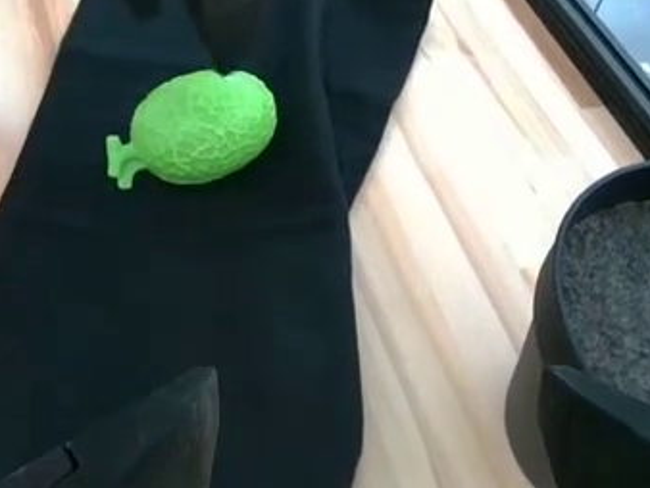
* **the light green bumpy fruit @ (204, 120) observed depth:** 28.0cm
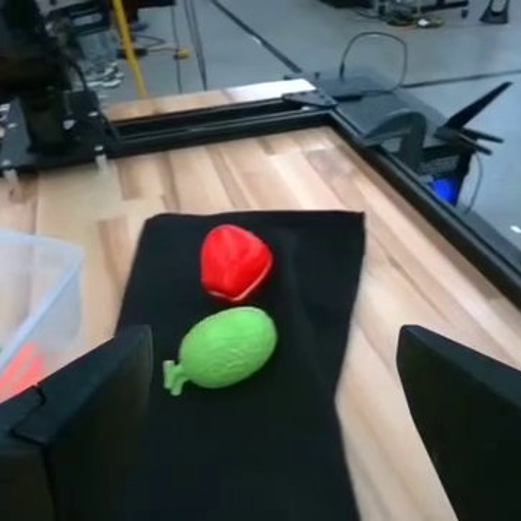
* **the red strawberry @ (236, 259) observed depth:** 37.4cm
